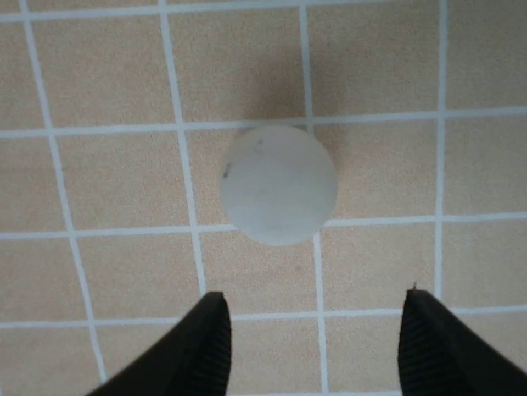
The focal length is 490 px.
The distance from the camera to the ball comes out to 15.6 cm.
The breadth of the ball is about 3.9 cm.
